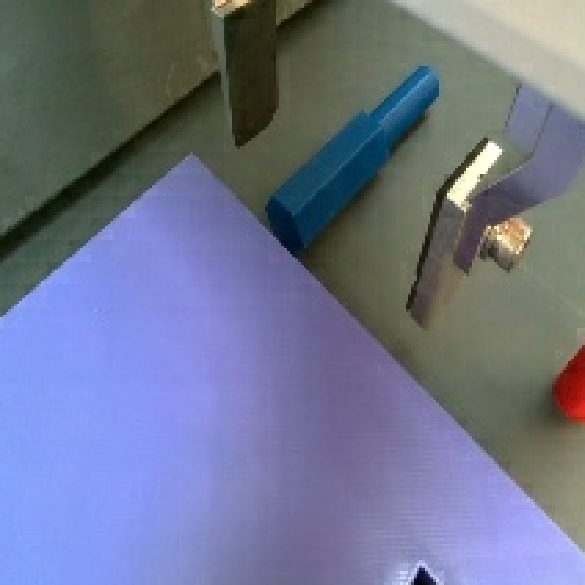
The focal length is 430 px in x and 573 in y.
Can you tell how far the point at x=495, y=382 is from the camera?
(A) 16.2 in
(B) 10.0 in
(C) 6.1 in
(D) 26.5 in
(C) 6.1 in

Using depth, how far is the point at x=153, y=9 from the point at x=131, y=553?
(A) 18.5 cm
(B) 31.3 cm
(A) 18.5 cm

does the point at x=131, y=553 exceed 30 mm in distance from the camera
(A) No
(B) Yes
(B) Yes

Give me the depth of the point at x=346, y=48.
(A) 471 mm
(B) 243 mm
(B) 243 mm

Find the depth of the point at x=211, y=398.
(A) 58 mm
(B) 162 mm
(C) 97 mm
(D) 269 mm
(C) 97 mm

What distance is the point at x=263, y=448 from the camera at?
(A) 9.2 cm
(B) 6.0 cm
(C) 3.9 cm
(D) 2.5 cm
(A) 9.2 cm

